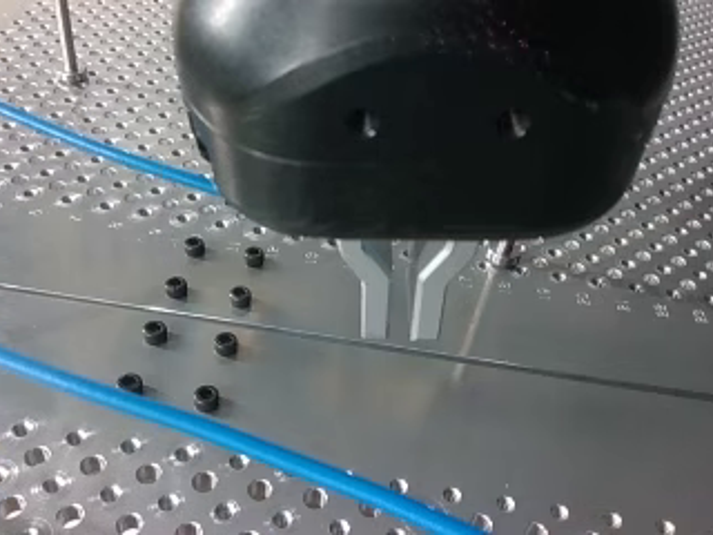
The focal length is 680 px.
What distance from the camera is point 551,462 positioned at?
0.27 m

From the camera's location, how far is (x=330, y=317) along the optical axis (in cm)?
31.3

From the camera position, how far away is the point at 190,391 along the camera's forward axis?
0.889ft

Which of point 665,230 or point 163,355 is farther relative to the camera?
point 665,230

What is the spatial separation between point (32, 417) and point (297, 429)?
99mm

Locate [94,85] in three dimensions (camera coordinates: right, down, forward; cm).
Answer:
(-17.2, -11.9, 44.7)

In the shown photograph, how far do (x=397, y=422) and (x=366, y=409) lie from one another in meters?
0.01

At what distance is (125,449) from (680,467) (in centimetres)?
21.8

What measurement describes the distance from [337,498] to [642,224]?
26.2cm

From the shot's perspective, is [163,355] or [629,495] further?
[163,355]

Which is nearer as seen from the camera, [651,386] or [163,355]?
[163,355]

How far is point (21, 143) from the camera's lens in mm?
387

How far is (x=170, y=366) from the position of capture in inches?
11.00

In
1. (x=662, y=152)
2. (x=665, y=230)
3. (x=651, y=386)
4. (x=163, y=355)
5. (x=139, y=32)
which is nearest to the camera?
(x=163, y=355)

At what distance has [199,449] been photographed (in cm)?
25.1

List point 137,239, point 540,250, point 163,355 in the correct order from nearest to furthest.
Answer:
point 163,355 < point 137,239 < point 540,250

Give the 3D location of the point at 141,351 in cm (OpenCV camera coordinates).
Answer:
(-9.0, 3.5, 28.4)

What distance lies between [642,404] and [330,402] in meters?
0.14

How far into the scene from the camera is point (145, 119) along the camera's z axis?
0.42 m

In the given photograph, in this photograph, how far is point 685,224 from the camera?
1.339 feet

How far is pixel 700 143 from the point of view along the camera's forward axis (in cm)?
49.1

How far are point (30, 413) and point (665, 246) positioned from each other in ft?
1.10

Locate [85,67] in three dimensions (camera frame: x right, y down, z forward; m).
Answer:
(-0.184, -0.135, 0.463)
